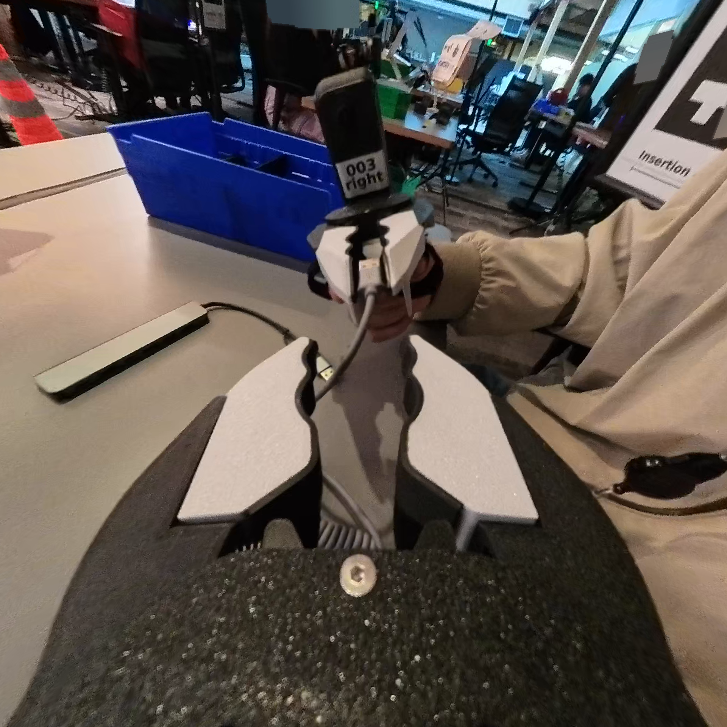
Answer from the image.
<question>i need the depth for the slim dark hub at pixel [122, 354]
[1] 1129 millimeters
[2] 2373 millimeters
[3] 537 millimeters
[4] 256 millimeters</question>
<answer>4</answer>
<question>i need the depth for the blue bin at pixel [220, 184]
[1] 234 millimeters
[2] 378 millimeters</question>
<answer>2</answer>
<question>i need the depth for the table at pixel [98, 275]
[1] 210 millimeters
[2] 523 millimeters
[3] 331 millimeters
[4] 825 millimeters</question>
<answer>3</answer>
